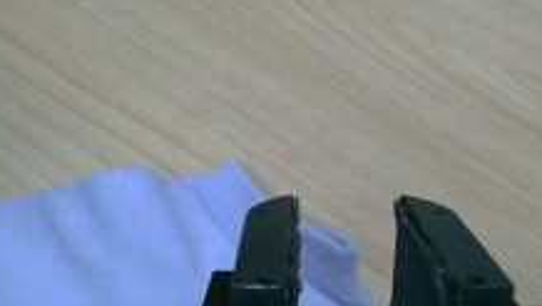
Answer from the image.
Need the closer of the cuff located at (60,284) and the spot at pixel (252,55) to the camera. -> The cuff located at (60,284) sits closer.
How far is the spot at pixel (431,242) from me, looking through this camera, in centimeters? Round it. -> Roughly 8 cm.
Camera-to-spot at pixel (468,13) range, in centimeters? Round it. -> The depth is 23 cm.
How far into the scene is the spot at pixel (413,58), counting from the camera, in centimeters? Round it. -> I'd estimate 21 cm.
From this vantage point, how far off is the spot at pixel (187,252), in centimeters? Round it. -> About 16 cm.
